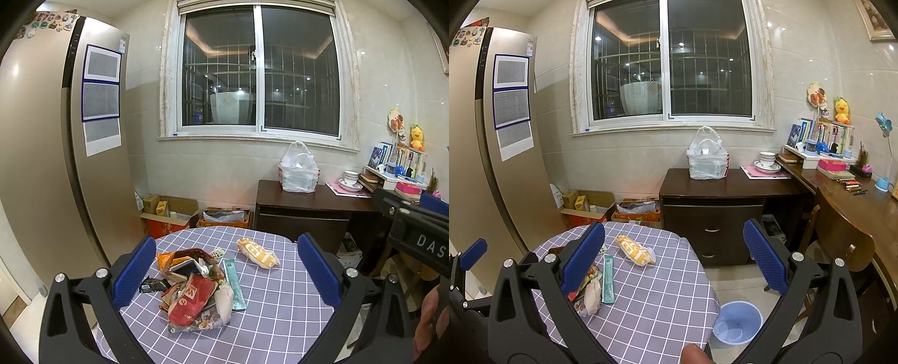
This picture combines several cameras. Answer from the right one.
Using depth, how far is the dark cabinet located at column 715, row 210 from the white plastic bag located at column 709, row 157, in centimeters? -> About 31.1 cm.
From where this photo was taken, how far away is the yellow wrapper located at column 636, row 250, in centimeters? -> About 40.9 cm.
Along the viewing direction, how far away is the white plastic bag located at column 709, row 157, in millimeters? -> About 994 mm.
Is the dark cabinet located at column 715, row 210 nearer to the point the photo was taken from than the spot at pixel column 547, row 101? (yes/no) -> Yes.
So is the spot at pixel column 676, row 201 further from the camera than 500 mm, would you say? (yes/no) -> Yes.
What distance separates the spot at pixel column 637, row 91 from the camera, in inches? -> About 49.7 in.
